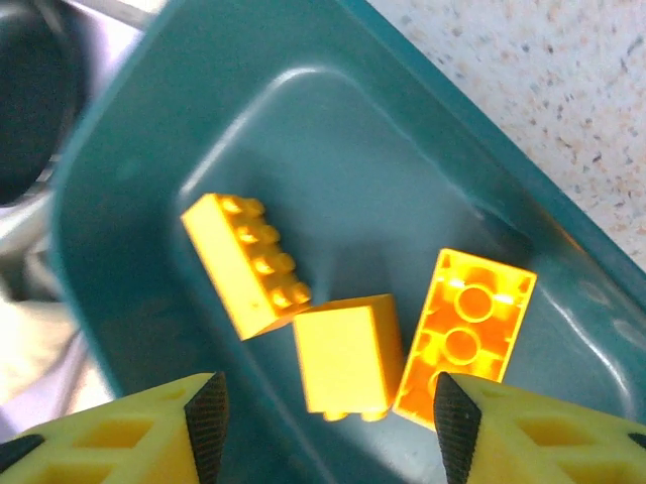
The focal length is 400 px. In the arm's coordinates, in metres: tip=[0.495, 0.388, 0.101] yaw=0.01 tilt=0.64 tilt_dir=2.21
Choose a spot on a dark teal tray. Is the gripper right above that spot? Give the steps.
Dark teal tray: pixel (121, 192)
Going straight down, the gripper lands at: (395, 343)
Offset right in the image ≈ -0.127 m
Offset up in the image ≈ 0.066 m
Image right, in the arm's axes = (cos(yaw), sin(yaw)) = (cos(0.01), sin(0.01)) = (1.000, 0.010)
Image up, in the arm's axes = (-sin(yaw), cos(yaw)) = (-0.010, 1.000)
Move = offset right × image right + offset up × image up = -0.127 × (1.000, 0.010) + 0.066 × (-0.010, 1.000) = (-0.128, 0.065) m
New position = tip + move = (0.495, 0.388) + (-0.128, 0.065) = (0.367, 0.453) m
Distance to move = √((-0.128)² + 0.065²) = 0.144 m
Lined up (within 0.02 m)? 0.144 ≥ 0.02, so no
